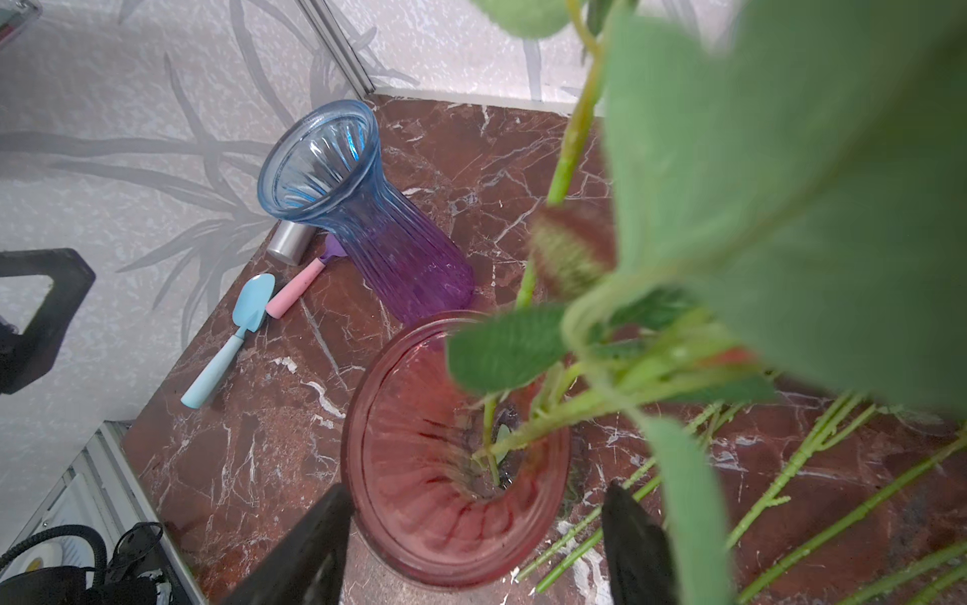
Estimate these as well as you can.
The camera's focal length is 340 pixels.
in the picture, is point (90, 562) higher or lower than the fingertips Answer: Lower.
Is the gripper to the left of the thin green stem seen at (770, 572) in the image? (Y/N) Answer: Y.
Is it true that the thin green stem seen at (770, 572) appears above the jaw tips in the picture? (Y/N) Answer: N.
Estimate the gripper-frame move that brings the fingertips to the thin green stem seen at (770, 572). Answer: Right by 8.4 in, down by 7.1 in, forward by 3.0 in.
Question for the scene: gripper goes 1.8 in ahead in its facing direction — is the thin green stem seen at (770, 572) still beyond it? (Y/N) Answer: Y.
